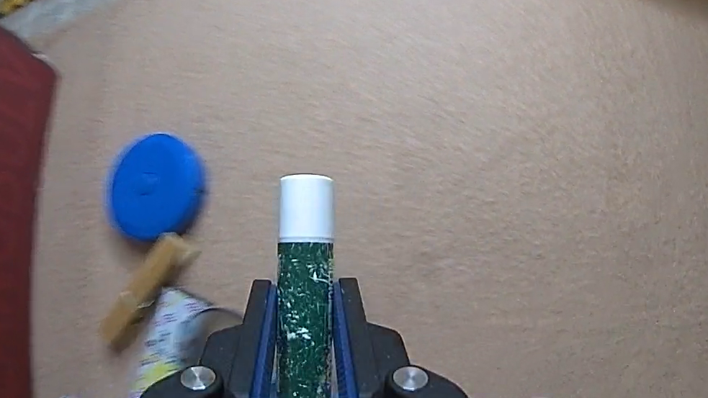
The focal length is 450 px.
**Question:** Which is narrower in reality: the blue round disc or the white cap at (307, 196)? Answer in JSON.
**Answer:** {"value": "white cap"}

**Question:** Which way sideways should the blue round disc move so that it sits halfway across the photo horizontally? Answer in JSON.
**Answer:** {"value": "right"}

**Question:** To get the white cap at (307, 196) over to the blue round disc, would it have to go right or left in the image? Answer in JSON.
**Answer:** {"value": "left"}

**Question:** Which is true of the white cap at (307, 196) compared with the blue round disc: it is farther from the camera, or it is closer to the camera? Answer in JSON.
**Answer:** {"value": "closer"}

